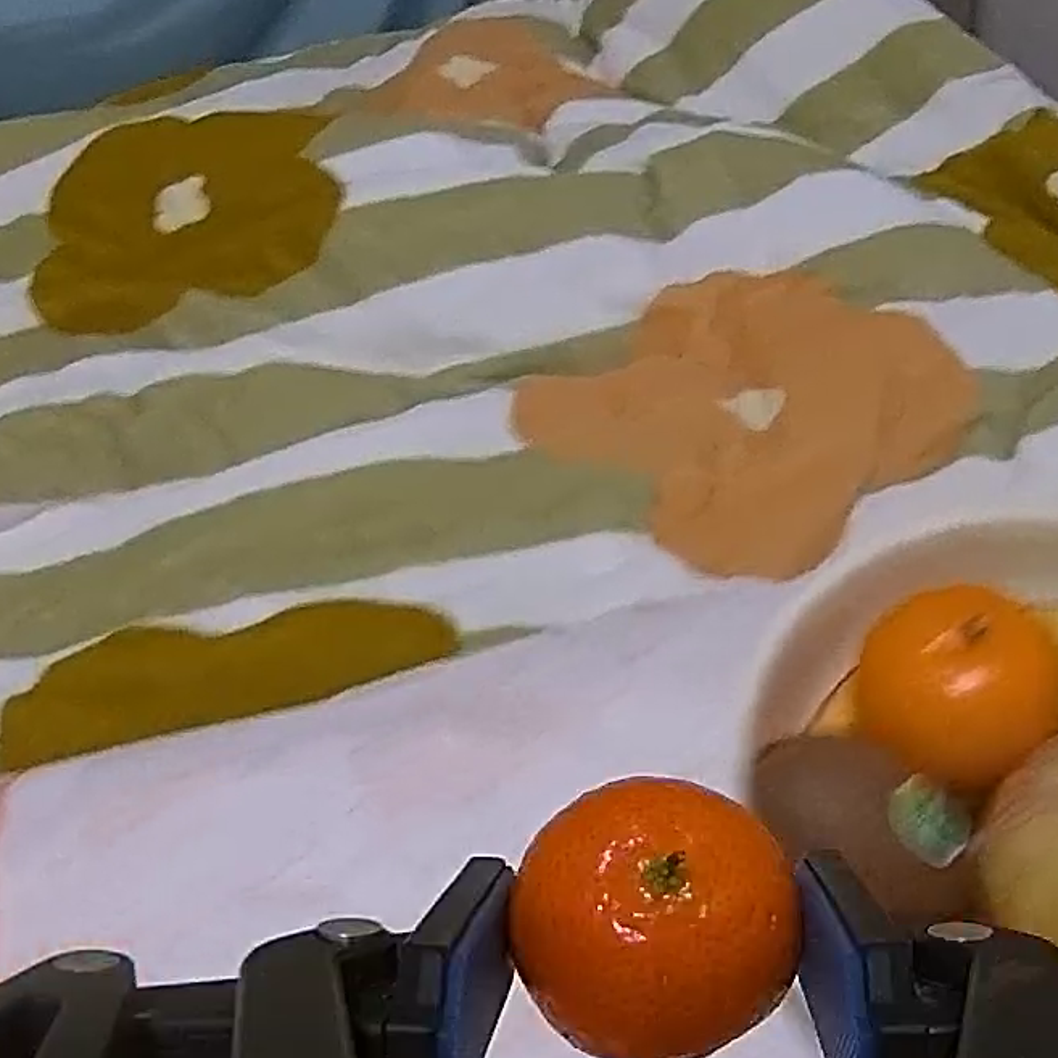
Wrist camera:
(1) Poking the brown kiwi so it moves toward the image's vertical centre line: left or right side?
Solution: right
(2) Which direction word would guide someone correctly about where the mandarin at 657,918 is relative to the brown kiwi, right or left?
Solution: left
